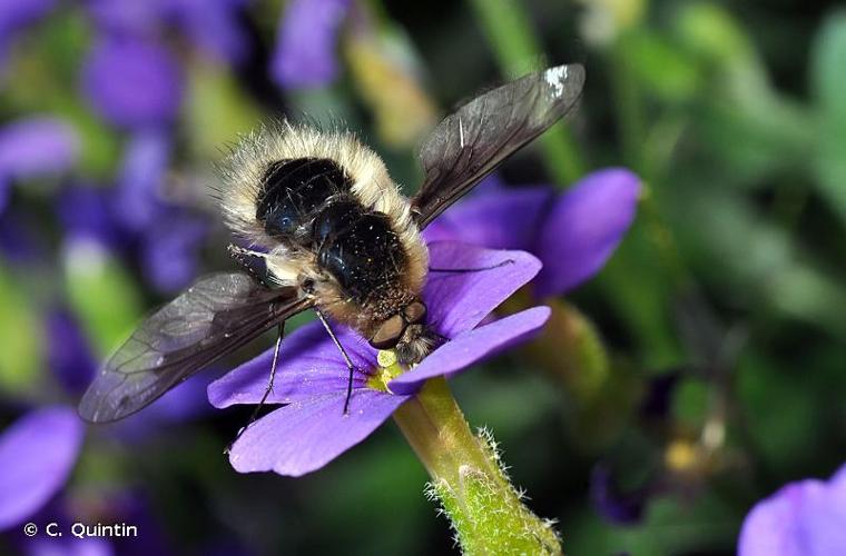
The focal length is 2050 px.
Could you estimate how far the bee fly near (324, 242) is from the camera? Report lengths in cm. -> 7.5 cm
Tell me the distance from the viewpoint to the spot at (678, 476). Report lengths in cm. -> 9.1 cm
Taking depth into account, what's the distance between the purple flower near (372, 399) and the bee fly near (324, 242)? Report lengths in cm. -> 0.7 cm
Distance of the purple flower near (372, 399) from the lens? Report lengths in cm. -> 7.2 cm
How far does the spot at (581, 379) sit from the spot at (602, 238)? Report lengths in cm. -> 0.9 cm
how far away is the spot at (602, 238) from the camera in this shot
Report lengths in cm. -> 8.6 cm
